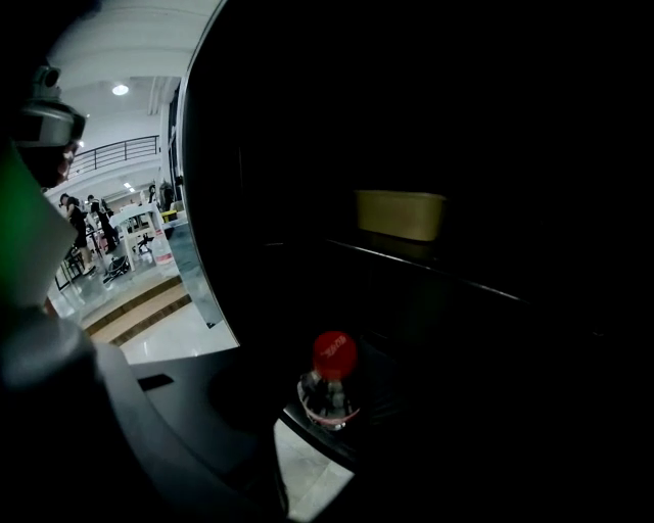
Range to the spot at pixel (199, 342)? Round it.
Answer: 90 cm
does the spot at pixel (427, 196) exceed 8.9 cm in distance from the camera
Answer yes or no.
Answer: yes
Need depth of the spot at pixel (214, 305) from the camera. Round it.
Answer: 105 cm
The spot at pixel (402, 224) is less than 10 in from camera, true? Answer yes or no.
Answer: yes
